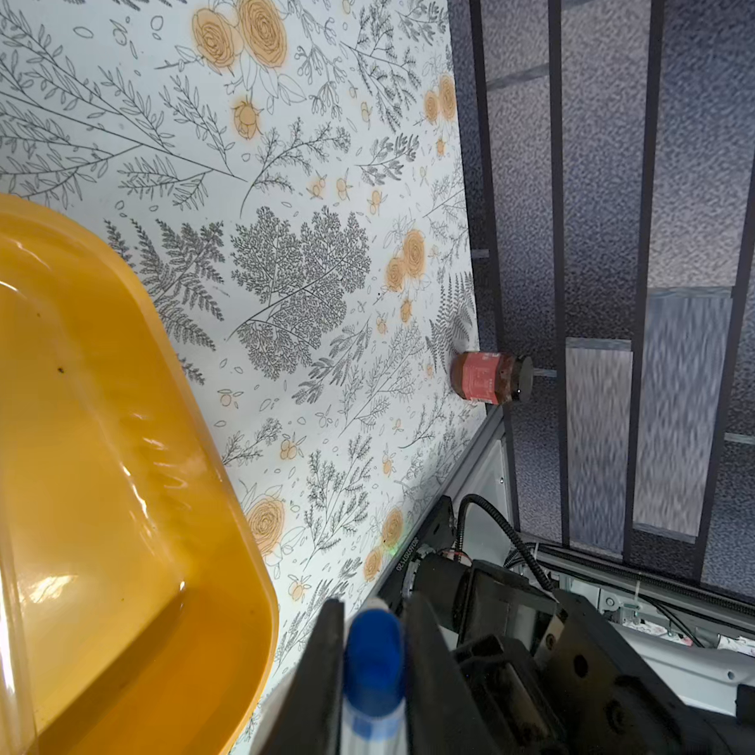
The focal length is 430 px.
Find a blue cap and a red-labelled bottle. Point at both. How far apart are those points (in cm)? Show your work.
Blue cap: pixel (372, 645), depth ≈ 8.6 cm
Red-labelled bottle: pixel (491, 376), depth ≈ 48.5 cm
Offset in the image plane ≈ 14.6 cm
Depth offset = 48.5 − 8.6 = 39.9 cm
Straight-line distance = √(offset in the image plane² + depth offset²) = √(14.6² + 39.9²) = 42.5 cm
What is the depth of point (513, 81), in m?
0.493
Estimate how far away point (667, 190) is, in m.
0.456
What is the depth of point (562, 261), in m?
0.544
